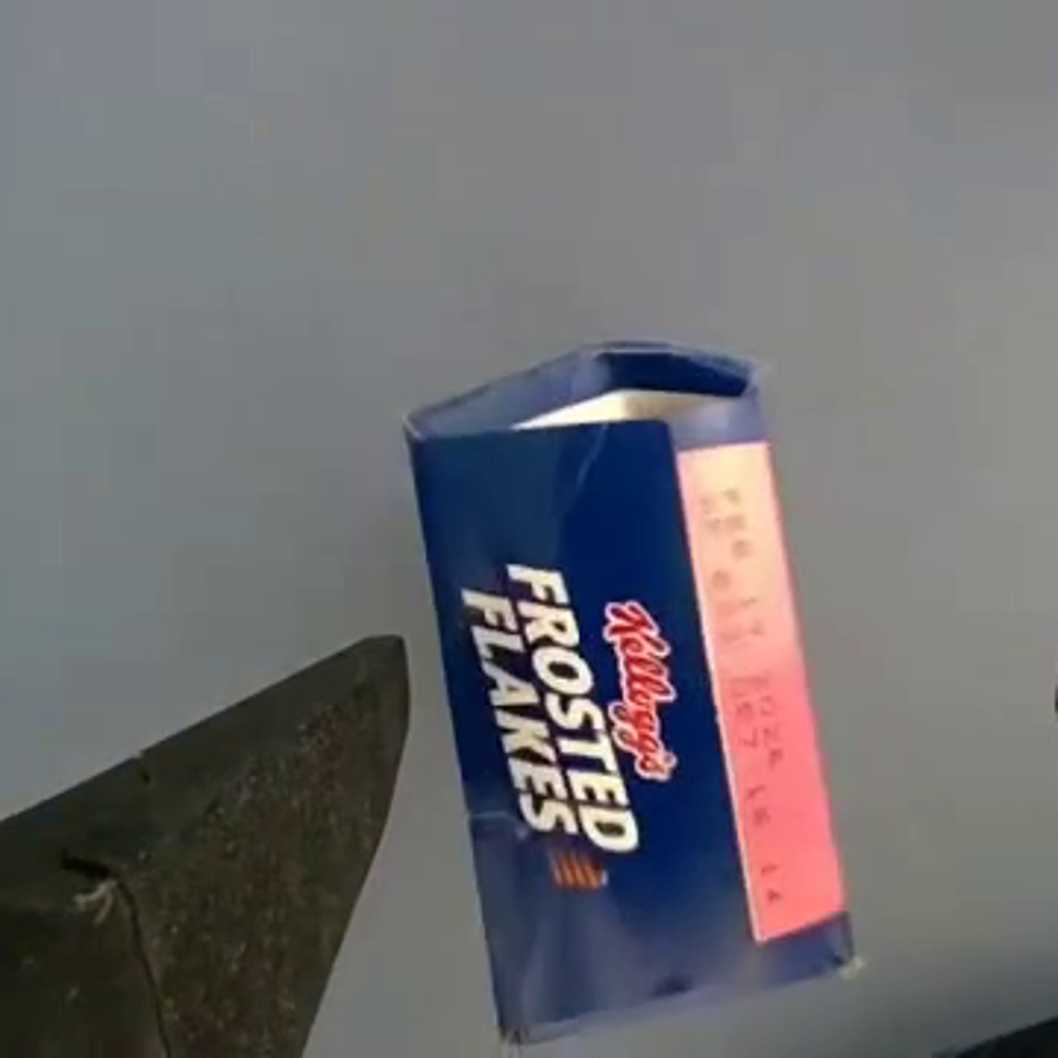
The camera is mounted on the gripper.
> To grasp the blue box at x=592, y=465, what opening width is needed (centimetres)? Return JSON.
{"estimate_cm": 4.1}
